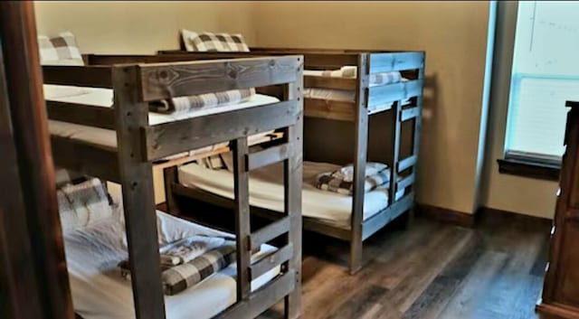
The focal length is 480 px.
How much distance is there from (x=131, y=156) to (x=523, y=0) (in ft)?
8.75

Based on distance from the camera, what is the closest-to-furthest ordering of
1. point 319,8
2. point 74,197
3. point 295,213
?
point 295,213 → point 74,197 → point 319,8

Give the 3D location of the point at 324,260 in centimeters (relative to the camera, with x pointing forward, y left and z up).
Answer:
(277, -20, -58)

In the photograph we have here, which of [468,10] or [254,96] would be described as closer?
[254,96]

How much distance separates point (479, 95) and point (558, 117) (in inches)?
18.5

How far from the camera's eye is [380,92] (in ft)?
8.42

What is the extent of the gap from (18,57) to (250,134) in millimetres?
1183

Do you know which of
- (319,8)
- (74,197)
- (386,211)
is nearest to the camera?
(74,197)

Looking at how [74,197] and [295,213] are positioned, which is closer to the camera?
[295,213]

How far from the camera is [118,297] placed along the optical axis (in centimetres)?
171

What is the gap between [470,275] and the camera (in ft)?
8.53

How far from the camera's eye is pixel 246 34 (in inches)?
154

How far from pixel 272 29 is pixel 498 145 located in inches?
76.2

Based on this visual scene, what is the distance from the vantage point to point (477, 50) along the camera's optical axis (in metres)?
3.01

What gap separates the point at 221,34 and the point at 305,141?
3.32 ft

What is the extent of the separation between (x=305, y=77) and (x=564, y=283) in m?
1.62

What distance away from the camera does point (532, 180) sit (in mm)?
3152

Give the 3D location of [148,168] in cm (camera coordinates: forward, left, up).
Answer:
(141, 41, -3)

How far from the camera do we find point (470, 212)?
323cm

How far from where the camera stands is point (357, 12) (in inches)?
137

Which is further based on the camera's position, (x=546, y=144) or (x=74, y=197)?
(x=546, y=144)

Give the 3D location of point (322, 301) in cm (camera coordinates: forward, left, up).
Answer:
(234, -16, -69)

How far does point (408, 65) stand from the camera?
285cm
